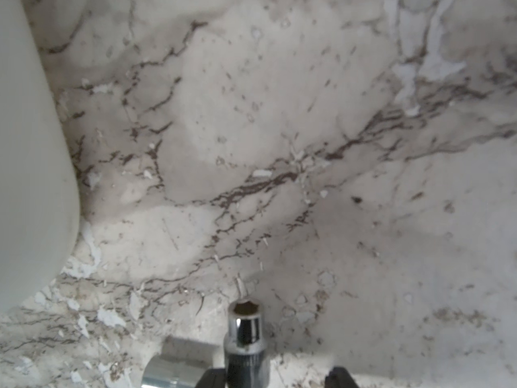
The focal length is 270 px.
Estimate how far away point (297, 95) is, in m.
0.083
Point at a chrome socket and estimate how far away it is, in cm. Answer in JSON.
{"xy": [173, 376], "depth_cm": 10.4}
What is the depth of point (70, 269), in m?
0.112
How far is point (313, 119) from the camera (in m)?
0.084
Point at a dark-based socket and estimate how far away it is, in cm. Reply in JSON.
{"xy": [247, 356], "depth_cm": 9.5}
